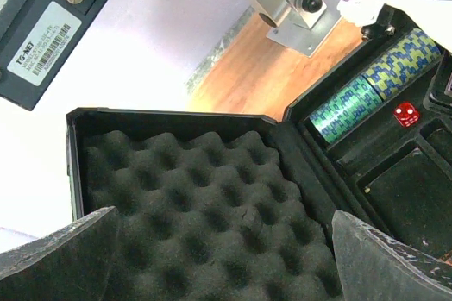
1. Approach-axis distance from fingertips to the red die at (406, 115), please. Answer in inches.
7.6 inches
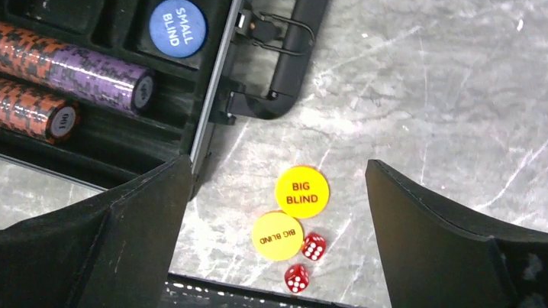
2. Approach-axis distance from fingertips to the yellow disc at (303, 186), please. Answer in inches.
2.7 inches
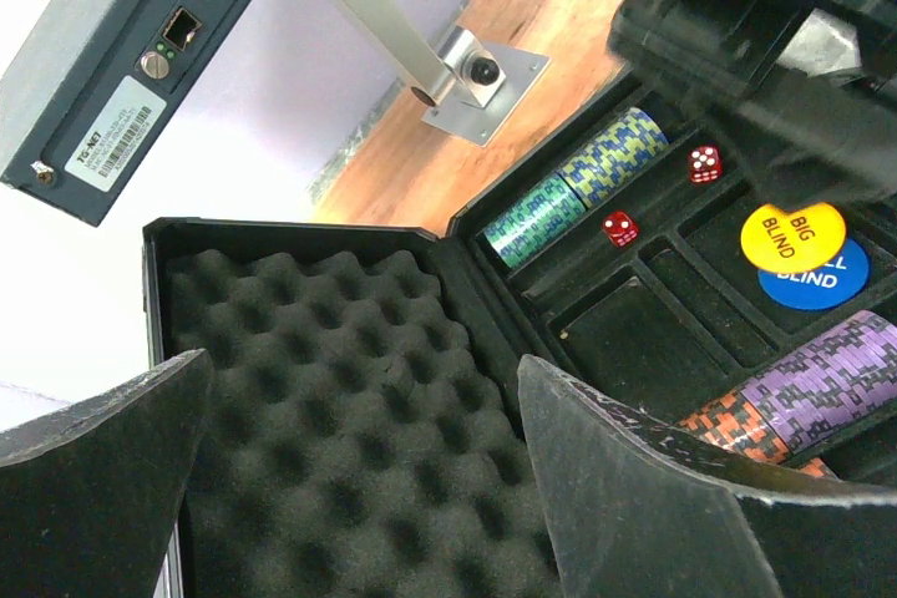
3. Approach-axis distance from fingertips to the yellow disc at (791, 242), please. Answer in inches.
5.5 inches
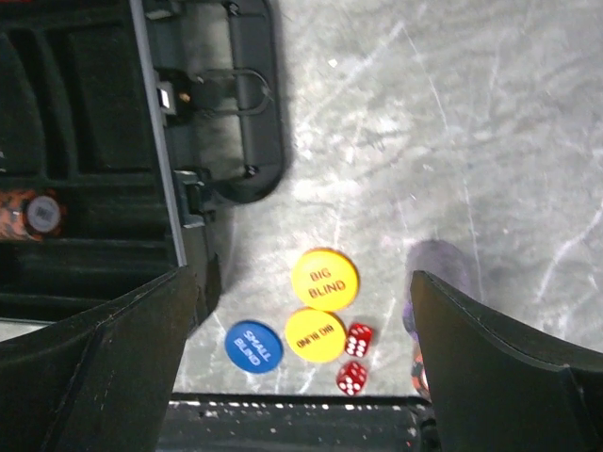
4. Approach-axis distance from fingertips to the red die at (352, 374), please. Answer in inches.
1.2 inches
